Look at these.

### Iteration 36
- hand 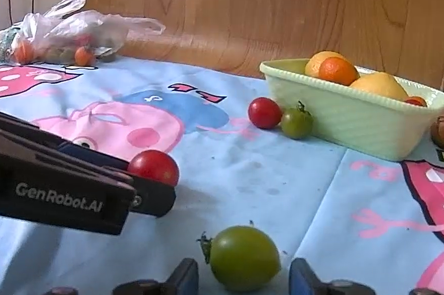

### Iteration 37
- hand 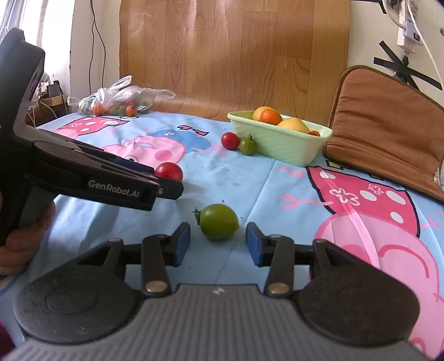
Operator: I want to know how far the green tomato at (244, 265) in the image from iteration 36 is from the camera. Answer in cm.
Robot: Maybe 14.2 centimeters.
